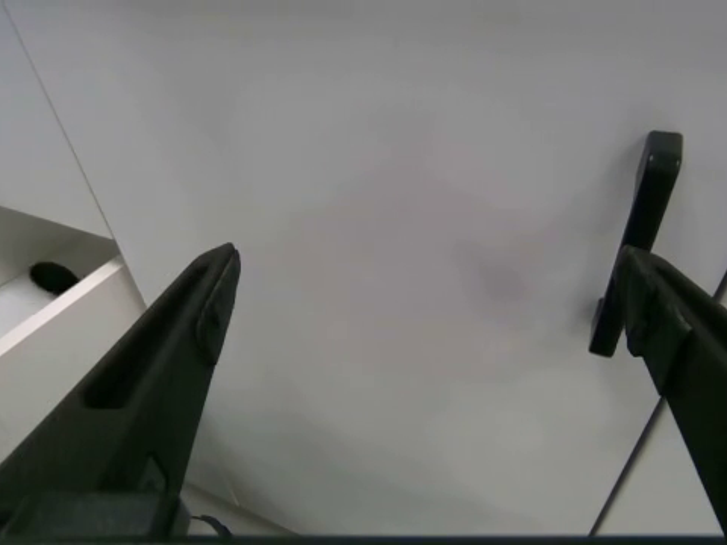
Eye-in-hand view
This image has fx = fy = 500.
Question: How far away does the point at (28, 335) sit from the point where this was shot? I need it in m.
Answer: 0.385 m

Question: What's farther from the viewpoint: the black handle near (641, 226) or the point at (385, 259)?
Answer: the point at (385, 259)

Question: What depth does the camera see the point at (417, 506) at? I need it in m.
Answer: 0.424 m

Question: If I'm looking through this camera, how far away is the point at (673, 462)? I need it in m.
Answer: 0.249 m

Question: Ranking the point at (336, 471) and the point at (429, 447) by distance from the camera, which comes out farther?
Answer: the point at (336, 471)

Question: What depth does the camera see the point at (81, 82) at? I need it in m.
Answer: 0.306 m

